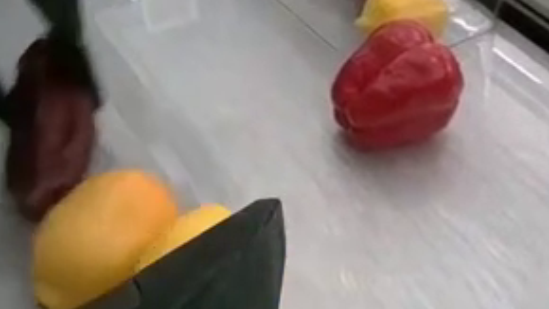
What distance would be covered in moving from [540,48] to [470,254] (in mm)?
220

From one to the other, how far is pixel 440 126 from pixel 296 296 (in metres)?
0.136

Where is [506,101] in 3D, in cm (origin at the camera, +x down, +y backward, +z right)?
(-3.7, -41.7, 16.4)

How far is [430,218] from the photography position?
346mm

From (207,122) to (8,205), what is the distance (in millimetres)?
120

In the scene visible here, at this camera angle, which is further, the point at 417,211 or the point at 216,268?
the point at 417,211

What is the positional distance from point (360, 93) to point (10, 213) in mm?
200

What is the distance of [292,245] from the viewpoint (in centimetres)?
33.8

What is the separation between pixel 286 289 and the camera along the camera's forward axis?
319 mm

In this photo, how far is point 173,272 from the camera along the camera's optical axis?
0.266 ft

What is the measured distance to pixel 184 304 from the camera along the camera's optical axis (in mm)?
72

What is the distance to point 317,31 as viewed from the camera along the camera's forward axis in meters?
0.482

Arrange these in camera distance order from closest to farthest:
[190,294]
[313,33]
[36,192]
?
[190,294] < [36,192] < [313,33]

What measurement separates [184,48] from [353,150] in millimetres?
160

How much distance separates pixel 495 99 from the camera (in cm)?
41.9

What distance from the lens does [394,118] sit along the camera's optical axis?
35.4 cm

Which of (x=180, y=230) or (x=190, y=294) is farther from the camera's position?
(x=180, y=230)

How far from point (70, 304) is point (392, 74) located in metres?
0.199

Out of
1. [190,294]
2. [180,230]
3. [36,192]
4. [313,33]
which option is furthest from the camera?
[313,33]

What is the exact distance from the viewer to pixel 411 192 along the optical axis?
36.1 centimetres

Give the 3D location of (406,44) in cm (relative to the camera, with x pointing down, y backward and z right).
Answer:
(-6.5, -35.5, 7.8)

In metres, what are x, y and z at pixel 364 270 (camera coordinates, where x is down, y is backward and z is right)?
(0.060, -0.323, 0.048)
